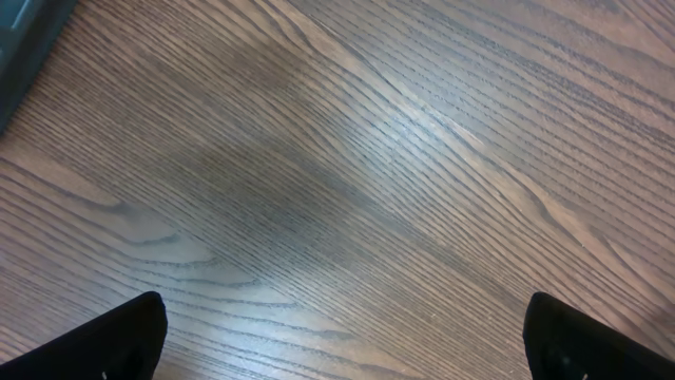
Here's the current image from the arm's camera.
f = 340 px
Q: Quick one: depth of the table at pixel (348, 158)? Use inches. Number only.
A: 8.9
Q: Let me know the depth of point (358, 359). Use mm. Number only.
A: 257
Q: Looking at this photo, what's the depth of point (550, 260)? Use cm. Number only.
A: 25.1
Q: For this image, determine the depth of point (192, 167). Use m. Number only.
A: 0.222
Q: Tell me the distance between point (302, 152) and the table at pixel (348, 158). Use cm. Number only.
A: 3.1
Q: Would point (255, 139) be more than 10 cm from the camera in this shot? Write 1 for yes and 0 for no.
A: 1
